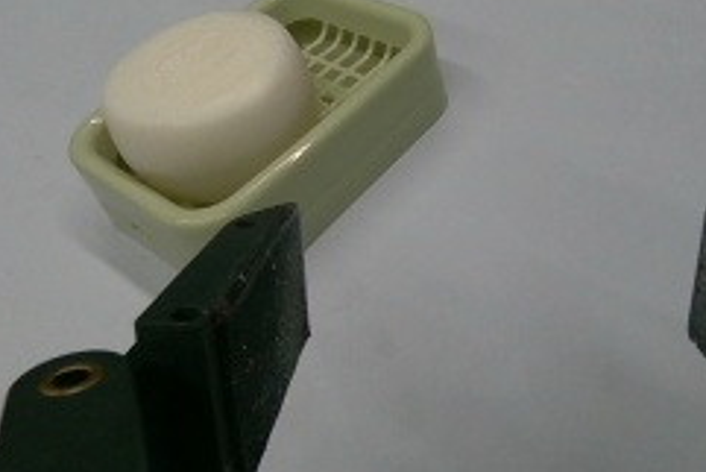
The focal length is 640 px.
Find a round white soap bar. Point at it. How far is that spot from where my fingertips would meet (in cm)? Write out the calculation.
Where the fingertips would meet: pixel (497, 262), depth ≈ 11.2 cm
Round white soap bar: pixel (209, 92), depth ≈ 19.3 cm
Ahead = object depth - fingertip depth = 19.3 - 11.2 = 8.1 cm
Right of the fingertips ≈ -8.1 cm
Down from the fingertips ≈ -4.7 cm
Straight-line distance = √(ahead² + right² + down²) = √(8.1² + (-8.1)² + (-4.7)²) = 12.4 cm
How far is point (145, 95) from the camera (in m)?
0.196
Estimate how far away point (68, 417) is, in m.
0.060
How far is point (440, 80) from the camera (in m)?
0.244
